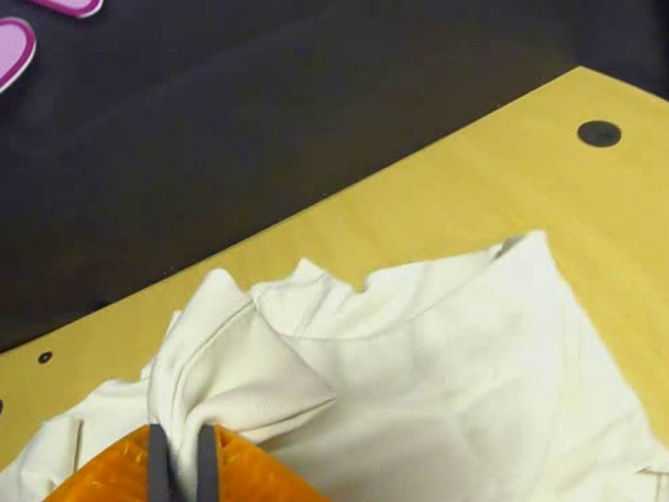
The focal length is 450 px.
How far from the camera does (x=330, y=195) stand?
1.733 feet

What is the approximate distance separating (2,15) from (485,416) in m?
0.457

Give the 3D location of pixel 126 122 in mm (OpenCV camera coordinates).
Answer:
(-170, -126, 323)

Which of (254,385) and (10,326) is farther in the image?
(10,326)

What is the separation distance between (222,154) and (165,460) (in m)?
0.352

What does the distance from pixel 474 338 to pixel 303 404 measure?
0.194 meters

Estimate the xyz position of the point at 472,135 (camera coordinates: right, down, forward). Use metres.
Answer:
(0.186, -0.156, 0.523)

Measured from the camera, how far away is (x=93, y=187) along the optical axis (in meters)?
0.357

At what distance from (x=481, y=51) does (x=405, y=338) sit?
0.379m

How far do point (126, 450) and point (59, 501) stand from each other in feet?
0.112

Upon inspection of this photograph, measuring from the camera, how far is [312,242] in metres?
0.488

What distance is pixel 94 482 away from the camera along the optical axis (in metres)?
0.087

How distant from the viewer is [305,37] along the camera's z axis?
1.139ft

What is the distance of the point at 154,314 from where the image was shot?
19.00 inches

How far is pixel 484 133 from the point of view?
51.8 cm

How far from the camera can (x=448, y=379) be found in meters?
0.291

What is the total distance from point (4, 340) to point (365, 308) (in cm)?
50.3

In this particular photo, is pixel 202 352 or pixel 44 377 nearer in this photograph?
pixel 202 352

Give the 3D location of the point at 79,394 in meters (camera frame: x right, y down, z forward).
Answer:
(-0.277, 0.196, 0.414)

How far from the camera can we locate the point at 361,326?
0.361 meters

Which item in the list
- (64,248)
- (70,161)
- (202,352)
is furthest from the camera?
(64,248)

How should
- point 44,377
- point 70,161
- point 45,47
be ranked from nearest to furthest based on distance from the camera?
point 45,47 < point 70,161 < point 44,377

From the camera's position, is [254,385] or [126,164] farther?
[126,164]
